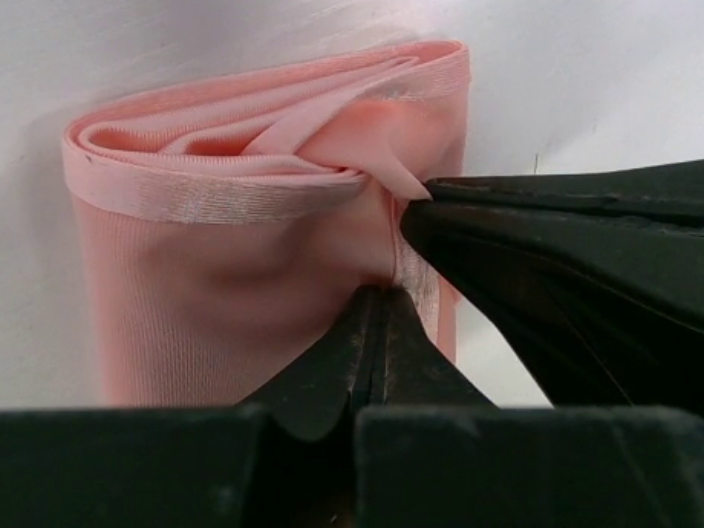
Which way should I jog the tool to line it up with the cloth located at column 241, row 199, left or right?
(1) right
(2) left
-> (2)
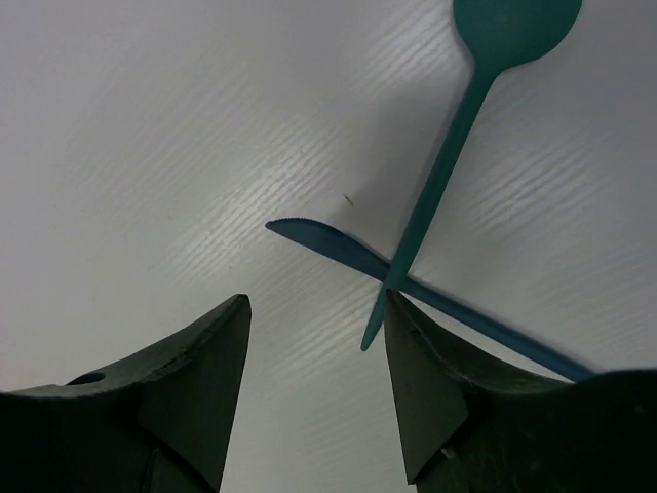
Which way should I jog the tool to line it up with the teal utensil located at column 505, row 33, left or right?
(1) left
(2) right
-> (2)
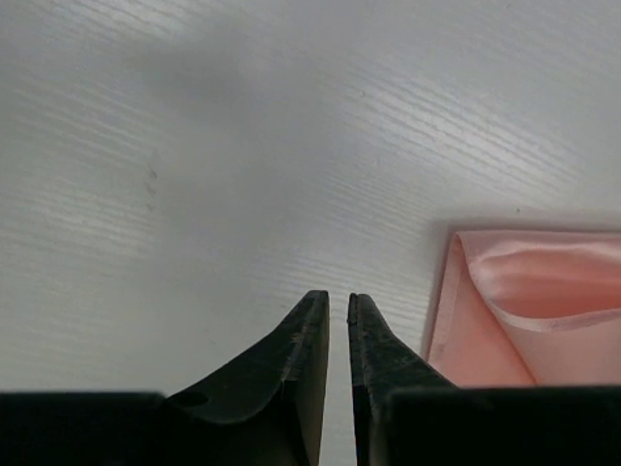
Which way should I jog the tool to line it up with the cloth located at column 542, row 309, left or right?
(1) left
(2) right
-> (2)
